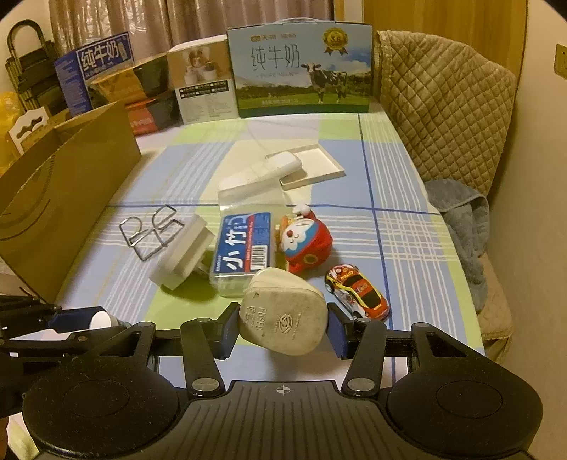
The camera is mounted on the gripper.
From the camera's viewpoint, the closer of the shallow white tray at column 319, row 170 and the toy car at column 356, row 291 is the toy car.
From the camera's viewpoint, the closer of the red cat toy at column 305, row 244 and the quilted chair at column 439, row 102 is the red cat toy.
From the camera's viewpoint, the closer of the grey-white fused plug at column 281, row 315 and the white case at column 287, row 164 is the grey-white fused plug.
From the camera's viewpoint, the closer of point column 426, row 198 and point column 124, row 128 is point column 426, row 198.
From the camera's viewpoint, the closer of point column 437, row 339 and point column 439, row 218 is point column 437, row 339.
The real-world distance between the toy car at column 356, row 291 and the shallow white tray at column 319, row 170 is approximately 20.7 cm.
